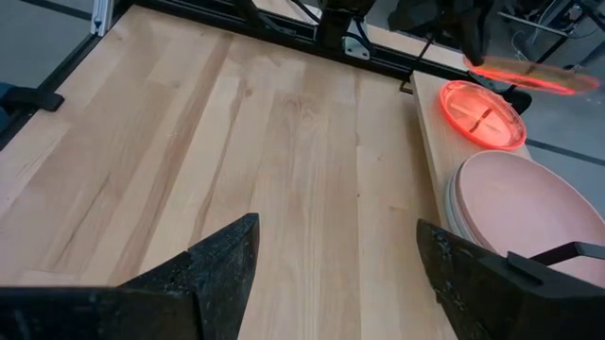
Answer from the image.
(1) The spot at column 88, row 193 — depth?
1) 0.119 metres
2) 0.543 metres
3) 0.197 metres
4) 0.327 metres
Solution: 4
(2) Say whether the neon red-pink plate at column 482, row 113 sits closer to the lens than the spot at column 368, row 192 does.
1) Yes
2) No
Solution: 2
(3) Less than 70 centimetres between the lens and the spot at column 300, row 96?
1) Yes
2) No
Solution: 1
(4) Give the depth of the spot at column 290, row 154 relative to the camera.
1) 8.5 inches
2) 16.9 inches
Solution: 2
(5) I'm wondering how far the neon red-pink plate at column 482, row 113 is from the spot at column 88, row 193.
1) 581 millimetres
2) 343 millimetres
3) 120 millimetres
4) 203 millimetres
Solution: 1
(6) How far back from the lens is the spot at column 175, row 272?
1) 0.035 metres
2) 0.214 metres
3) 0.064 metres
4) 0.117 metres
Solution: 3
